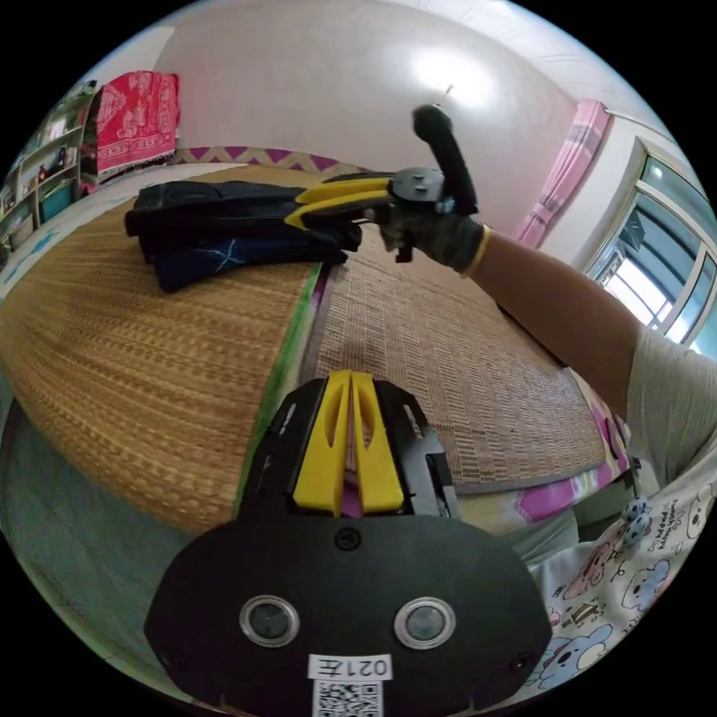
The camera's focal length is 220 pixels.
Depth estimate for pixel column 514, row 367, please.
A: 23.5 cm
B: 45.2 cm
B
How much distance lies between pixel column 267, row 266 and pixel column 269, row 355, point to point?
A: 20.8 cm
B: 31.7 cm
A
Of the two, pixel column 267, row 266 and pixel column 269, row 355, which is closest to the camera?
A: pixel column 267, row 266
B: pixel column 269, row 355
B
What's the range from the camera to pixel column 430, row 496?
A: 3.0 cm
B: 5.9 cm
B
